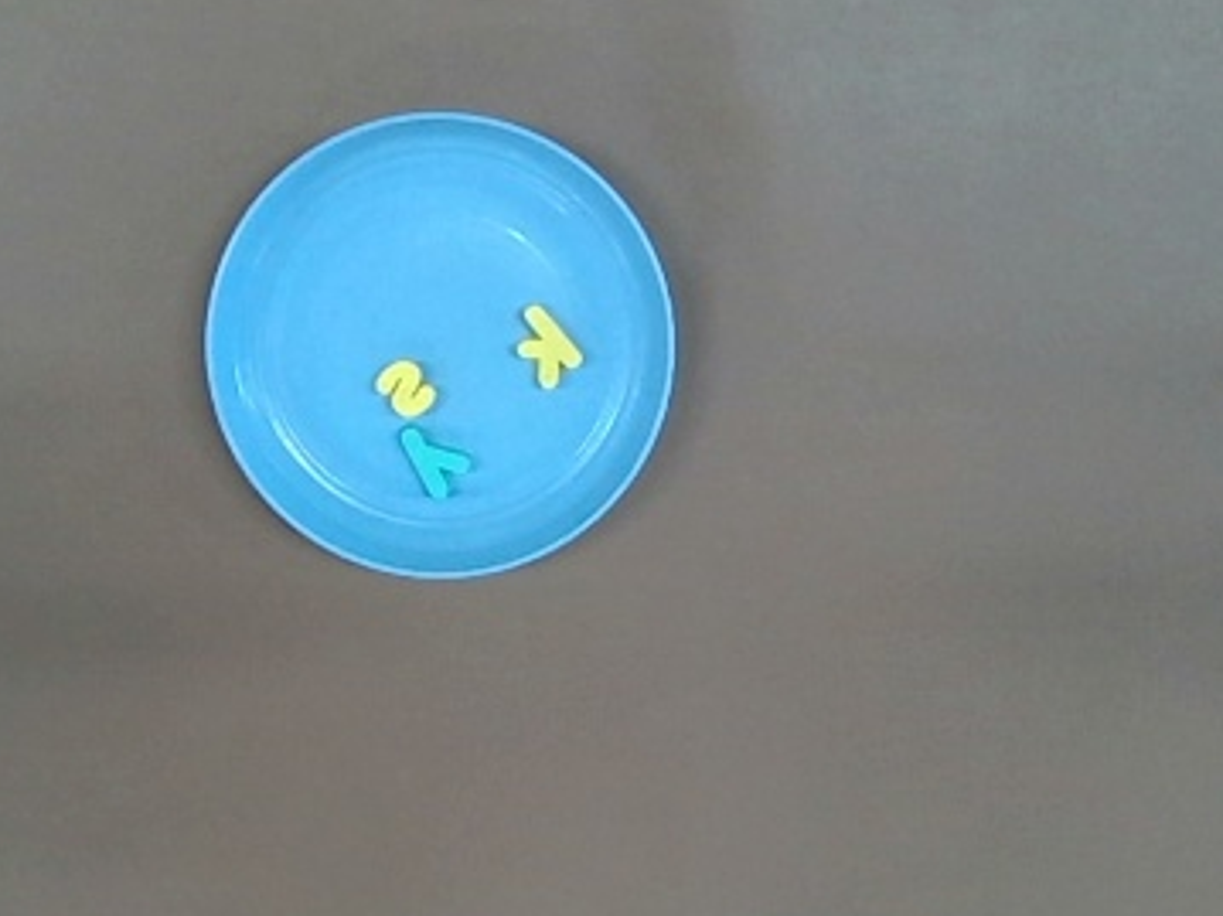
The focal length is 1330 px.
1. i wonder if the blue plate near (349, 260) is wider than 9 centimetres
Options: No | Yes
Yes
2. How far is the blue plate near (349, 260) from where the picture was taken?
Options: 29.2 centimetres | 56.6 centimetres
56.6 centimetres
